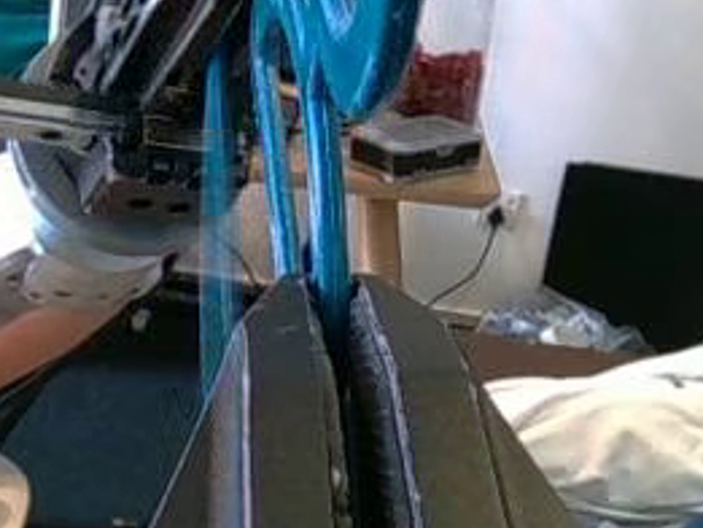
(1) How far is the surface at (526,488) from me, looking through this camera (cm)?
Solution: 7.9 cm or so.
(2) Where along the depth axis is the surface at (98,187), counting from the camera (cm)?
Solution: I'd estimate 23.7 cm.
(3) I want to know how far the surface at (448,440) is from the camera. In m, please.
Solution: Maybe 0.080 m.
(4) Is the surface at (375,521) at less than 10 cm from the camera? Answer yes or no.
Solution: yes
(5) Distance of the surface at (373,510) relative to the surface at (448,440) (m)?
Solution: My estimate is 0.007 m.
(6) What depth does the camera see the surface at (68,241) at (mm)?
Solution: Maybe 268 mm.
